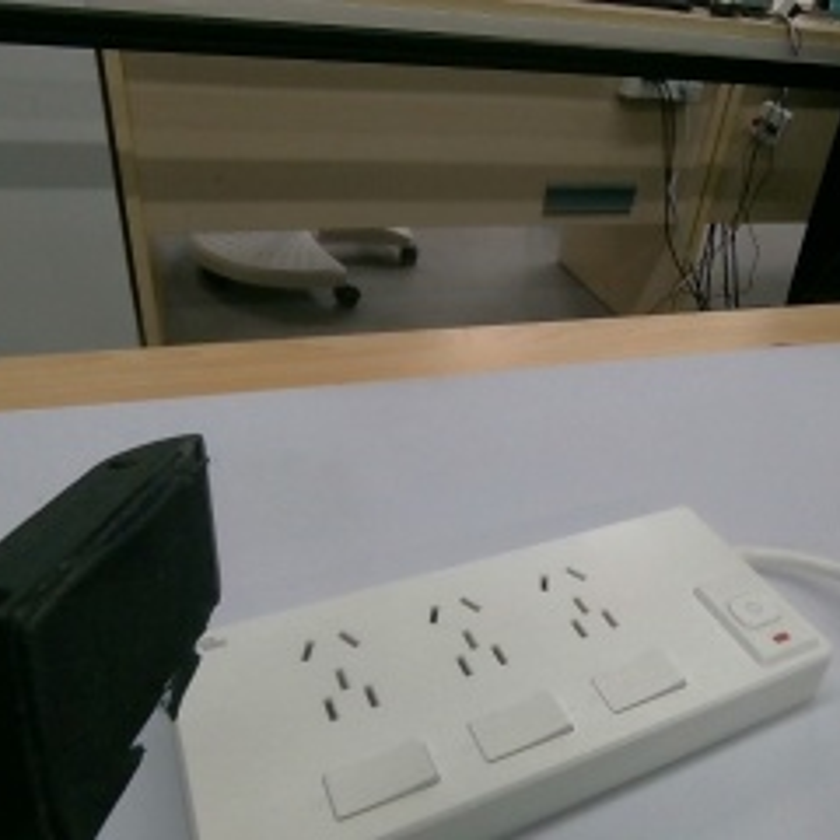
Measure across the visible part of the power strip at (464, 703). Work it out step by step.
Actual span ≈ 21.0 cm
Opposite edges: (188, 776), (797, 616)
Span in the image = √((797 - 188)² + (776 - 616)²) = 630 px
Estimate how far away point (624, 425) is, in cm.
42.1
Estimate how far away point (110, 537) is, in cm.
7.0
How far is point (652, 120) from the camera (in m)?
1.514
